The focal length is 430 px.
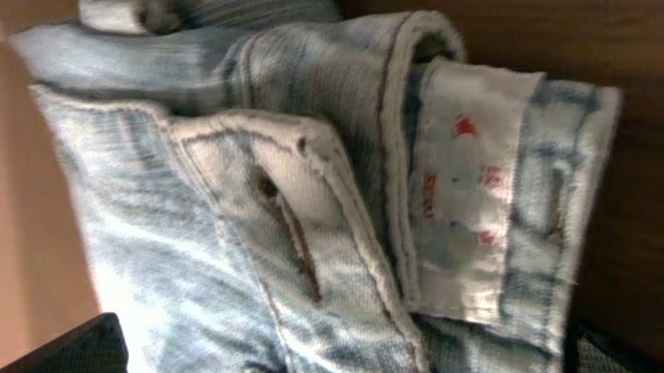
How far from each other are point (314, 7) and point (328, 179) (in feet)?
0.203

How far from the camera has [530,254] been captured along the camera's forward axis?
0.075 m

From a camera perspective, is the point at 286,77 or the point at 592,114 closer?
the point at 592,114

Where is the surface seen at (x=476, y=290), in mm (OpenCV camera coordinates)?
(27, 19, 80)

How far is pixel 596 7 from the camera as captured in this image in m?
0.082

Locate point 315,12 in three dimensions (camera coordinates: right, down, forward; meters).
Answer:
(-0.004, -0.047, 0.117)

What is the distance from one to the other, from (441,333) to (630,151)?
51mm

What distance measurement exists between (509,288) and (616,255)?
28mm

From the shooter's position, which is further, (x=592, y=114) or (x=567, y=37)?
(x=567, y=37)

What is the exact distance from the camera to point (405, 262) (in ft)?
0.274

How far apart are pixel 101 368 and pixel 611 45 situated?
119 millimetres

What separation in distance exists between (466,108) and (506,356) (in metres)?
0.048

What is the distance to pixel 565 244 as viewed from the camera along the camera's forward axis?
2.82 inches

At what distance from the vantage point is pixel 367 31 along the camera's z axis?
0.264 ft

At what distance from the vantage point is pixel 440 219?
3.18 inches

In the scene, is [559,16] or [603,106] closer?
[603,106]

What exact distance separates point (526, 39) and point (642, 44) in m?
0.021

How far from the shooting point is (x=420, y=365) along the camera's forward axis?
83mm

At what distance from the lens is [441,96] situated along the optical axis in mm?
75

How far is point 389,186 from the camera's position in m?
0.080

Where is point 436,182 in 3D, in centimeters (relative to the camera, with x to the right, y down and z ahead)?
(1.9, -0.1, 7.9)
